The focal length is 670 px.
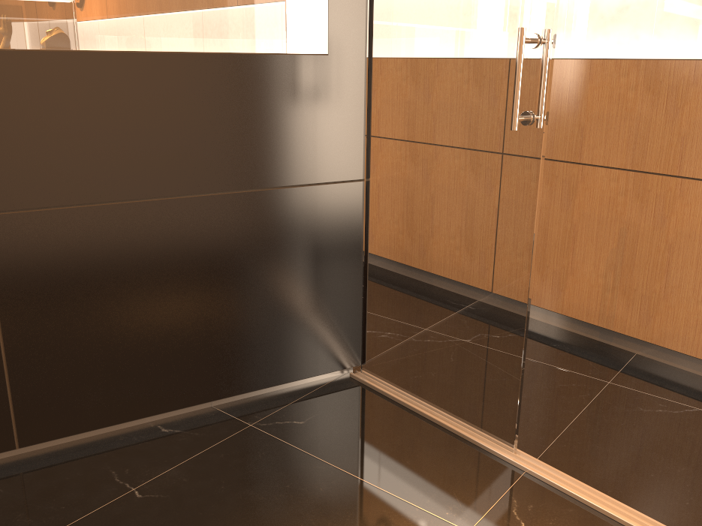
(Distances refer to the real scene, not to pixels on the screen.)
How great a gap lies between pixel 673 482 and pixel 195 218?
1.99m

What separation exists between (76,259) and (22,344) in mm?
351

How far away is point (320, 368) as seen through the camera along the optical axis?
3.02m

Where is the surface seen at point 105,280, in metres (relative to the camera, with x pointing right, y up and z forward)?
(-0.90, -0.06, 2.43)

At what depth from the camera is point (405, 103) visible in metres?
2.61

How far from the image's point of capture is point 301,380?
3.05m

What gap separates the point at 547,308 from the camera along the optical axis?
3.73 m

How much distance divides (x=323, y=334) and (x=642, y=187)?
1.67 metres

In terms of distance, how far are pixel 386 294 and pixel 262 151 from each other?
2.68ft

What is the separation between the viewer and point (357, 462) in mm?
2472

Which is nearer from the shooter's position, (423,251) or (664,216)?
(423,251)

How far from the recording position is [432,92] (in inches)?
98.1

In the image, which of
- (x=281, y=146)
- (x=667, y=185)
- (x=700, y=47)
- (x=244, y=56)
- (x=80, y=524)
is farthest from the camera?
(x=667, y=185)

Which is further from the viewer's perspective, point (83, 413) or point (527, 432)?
point (527, 432)

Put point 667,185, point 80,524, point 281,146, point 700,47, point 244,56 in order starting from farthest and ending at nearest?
point 667,185
point 700,47
point 281,146
point 244,56
point 80,524

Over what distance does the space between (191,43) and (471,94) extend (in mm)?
1015

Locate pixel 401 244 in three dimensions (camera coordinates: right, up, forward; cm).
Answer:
(21, 8, 277)

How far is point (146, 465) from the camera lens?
2434 millimetres

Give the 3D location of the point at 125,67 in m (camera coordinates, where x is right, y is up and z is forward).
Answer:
(-0.77, 0.67, 2.28)

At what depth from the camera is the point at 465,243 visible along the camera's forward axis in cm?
251

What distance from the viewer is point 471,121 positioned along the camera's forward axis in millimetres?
2378

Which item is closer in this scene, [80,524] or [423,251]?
[80,524]

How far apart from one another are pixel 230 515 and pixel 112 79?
151 cm
